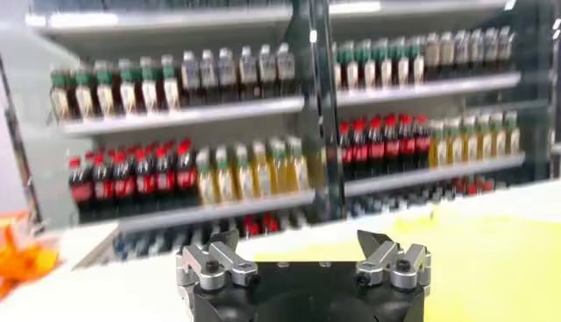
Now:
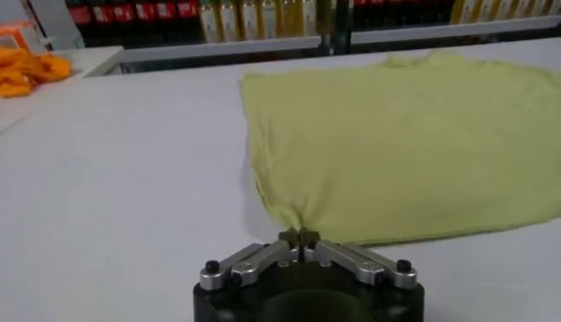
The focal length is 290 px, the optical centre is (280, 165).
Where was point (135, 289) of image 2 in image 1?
out of view
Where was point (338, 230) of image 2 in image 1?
out of view
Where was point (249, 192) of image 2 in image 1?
out of view
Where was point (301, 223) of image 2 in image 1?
out of view
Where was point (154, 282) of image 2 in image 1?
out of view
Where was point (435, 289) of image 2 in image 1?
out of view
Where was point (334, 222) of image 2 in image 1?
out of view
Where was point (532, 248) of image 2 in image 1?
out of view
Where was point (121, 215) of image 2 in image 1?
out of view
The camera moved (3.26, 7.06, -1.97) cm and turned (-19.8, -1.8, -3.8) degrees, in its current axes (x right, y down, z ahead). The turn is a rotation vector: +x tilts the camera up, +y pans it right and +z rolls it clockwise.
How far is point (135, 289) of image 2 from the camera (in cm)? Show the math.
In image 1: out of view, so can't triangulate
Depth ≈ 21.4 cm
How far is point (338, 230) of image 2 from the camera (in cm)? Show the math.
In image 1: out of view, so can't triangulate
Depth ≈ 26.1 cm
